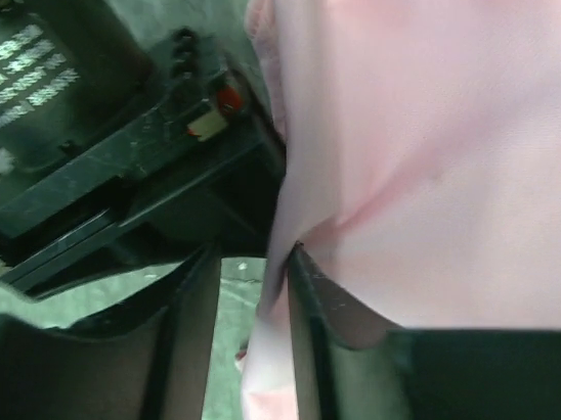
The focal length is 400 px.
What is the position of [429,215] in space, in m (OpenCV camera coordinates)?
(0.067, 0.002, 0.183)

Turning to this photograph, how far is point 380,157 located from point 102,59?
121mm

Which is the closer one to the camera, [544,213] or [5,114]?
[5,114]

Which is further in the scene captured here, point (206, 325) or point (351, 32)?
point (351, 32)

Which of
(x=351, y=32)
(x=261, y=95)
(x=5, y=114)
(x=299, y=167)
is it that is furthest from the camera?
(x=261, y=95)

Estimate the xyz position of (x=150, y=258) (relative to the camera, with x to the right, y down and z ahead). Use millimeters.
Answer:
(-46, 17, 143)

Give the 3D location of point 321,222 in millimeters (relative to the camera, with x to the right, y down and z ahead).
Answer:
(18, 5, 173)

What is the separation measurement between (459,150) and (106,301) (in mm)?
209

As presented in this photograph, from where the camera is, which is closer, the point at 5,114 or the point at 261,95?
the point at 5,114

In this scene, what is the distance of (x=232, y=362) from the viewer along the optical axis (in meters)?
0.229

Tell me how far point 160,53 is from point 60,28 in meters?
0.044

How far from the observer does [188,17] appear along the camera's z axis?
7.82 inches

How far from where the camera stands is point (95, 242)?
0.408ft

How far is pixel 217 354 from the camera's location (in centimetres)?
23.0

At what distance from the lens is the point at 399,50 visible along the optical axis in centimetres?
17.7

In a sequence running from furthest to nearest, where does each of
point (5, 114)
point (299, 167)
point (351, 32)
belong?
point (351, 32), point (299, 167), point (5, 114)

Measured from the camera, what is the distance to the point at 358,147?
18.3cm

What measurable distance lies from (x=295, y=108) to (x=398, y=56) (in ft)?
0.176

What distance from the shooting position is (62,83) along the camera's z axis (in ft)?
0.351

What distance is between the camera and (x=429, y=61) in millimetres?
175

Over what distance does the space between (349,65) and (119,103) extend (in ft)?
0.347

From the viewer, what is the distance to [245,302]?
0.723 ft

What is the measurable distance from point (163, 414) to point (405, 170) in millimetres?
146
